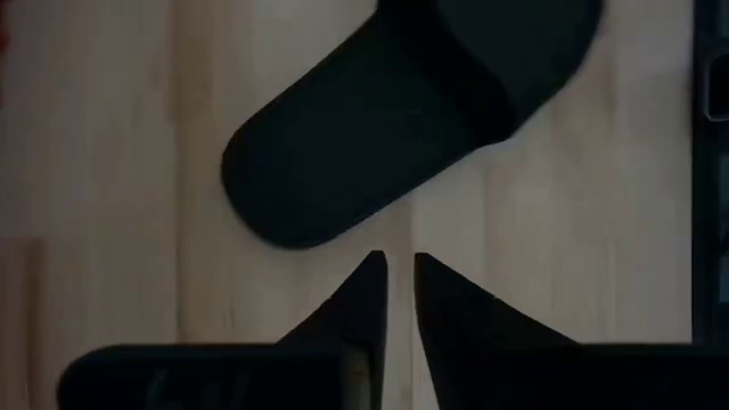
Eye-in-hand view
What three-part shift, in the hand's frame, reaches the black slide seen at (436, 80) in cm?
2.6 cm to the right, 5.2 cm up and 10.8 cm forward.
